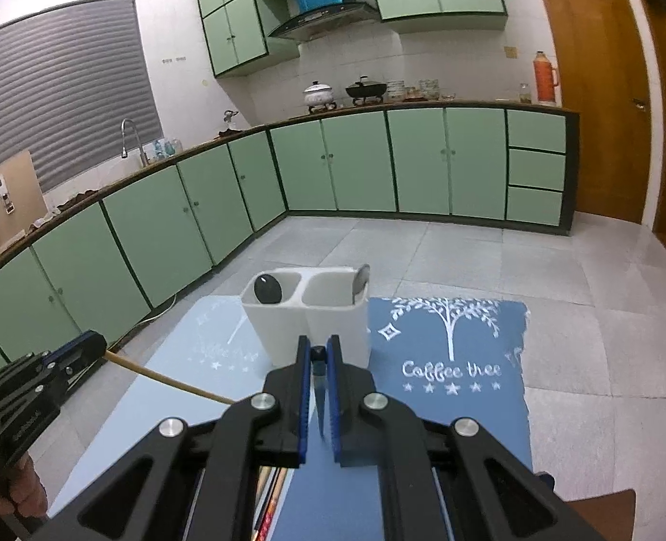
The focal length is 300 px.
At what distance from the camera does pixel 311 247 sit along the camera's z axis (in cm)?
185.5

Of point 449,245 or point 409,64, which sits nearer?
point 449,245

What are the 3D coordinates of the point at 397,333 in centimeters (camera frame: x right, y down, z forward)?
(9.5, 9.1, 41.8)

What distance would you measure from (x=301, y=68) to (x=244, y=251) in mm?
1672

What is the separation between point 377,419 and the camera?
68 millimetres

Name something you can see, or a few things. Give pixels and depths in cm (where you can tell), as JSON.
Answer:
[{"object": "black spoon", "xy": [267, 288], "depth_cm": 37.8}, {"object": "black chopstick", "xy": [319, 391]}, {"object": "darker blue mat", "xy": [451, 343], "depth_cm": 37.9}, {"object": "metal spoon", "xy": [361, 282], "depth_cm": 34.8}, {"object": "white two-compartment utensil holder", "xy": [288, 323], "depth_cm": 33.5}]

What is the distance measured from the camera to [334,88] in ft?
6.930

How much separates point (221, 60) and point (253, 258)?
177.2 cm

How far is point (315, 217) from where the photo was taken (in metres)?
2.275

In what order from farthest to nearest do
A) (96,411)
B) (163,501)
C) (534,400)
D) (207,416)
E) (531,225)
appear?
1. (531,225)
2. (96,411)
3. (534,400)
4. (207,416)
5. (163,501)

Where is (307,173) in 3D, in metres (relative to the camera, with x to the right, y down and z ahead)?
(-0.185, -0.724, 2.108)

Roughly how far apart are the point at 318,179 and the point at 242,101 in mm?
1235

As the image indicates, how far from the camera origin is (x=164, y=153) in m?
1.789

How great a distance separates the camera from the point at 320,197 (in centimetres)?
218.4

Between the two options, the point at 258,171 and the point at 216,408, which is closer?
the point at 216,408

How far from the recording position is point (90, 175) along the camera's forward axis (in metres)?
1.349

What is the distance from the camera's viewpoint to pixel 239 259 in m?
1.885

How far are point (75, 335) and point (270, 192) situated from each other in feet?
5.519
